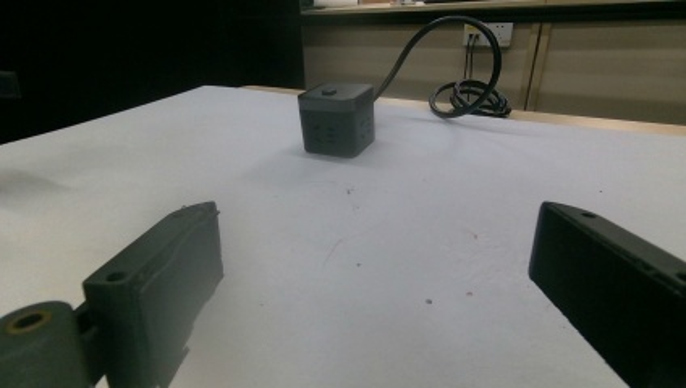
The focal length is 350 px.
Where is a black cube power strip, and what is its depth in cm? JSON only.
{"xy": [337, 104], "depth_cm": 31.4}
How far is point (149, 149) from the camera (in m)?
0.40
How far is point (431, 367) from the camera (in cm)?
15.0
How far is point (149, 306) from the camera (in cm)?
6.4
